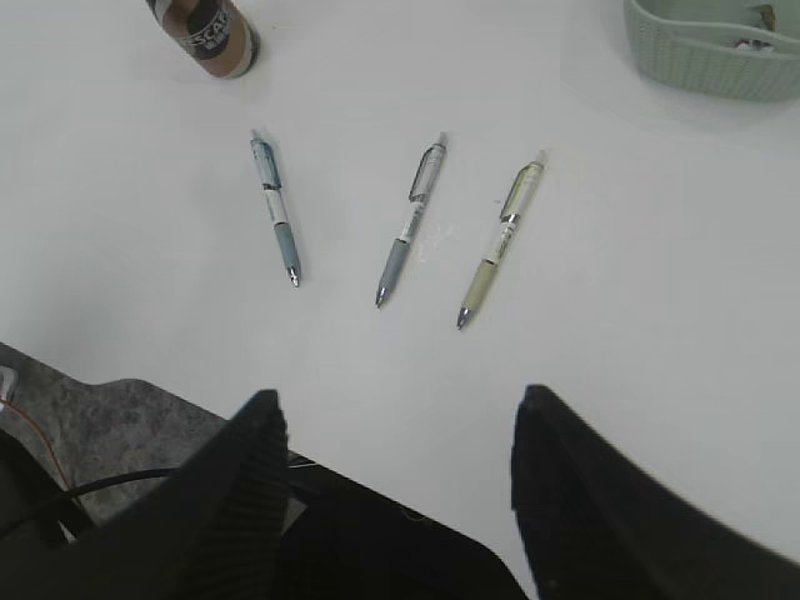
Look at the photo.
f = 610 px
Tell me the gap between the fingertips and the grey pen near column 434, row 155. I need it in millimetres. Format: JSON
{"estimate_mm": 382}

